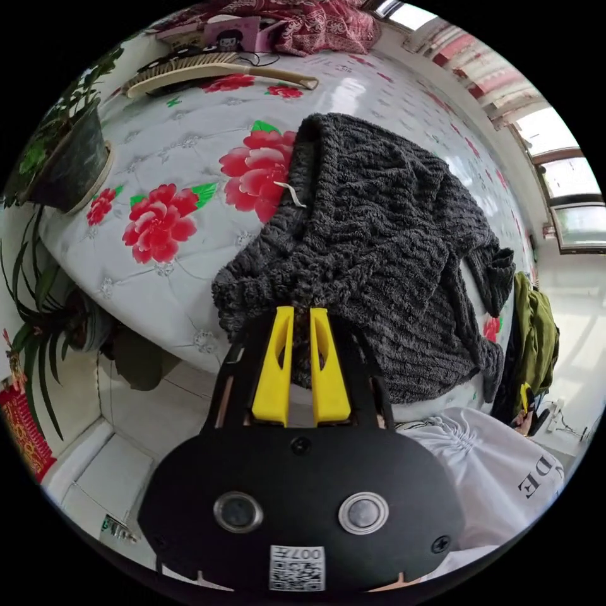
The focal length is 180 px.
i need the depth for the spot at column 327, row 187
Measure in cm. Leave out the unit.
20.7
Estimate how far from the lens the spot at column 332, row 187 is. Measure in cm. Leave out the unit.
21.1
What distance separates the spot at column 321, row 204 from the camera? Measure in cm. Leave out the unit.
20.7
